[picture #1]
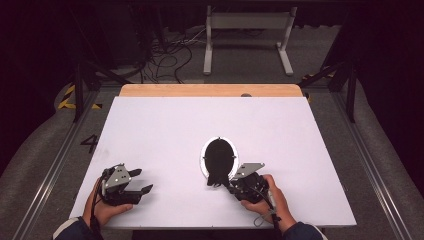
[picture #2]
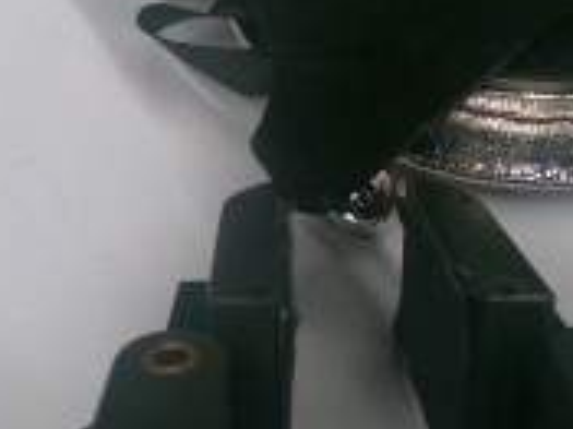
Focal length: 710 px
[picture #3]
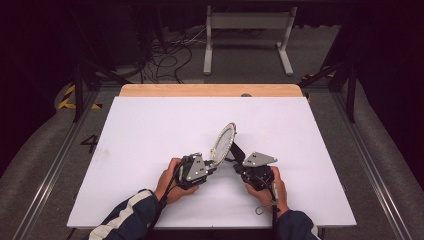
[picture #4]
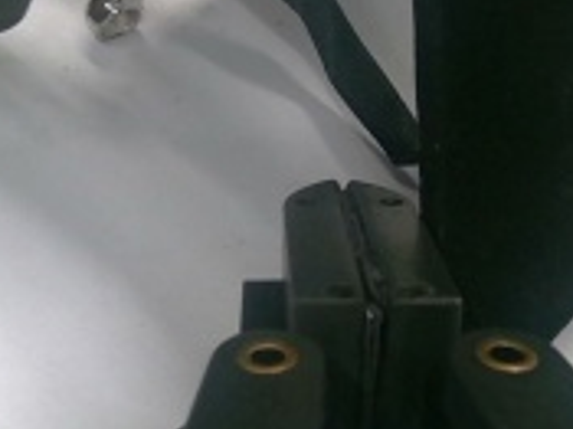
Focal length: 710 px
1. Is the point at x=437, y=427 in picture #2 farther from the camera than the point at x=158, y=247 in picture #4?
no
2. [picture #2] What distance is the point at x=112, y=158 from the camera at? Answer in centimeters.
12.1
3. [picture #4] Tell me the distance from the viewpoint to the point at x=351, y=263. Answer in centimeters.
7.9
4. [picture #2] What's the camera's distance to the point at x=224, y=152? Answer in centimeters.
12.1
